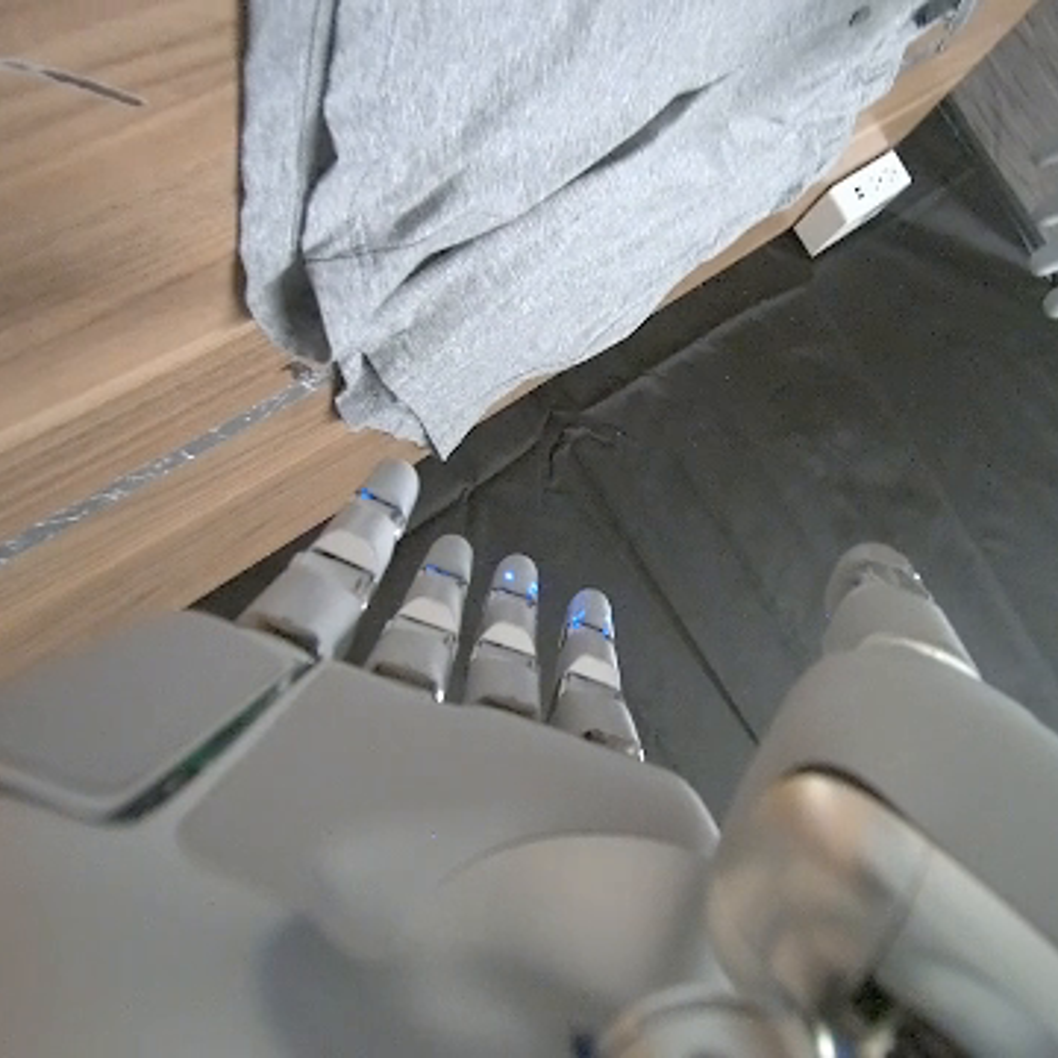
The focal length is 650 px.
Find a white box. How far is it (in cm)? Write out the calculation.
Location: (850, 201)
Endpoints: (800, 236), (903, 168)
Size in pixels = sqrt((903 - 800)^2 + (236 - 168)^2) = 123 px
True size: about 15.7 cm
Distance = focal length * true size / size in pixels = 650 * 15.7 / 123 = 83.0 cm
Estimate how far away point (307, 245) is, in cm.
23.6
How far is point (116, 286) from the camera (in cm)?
20.6
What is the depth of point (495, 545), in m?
0.630
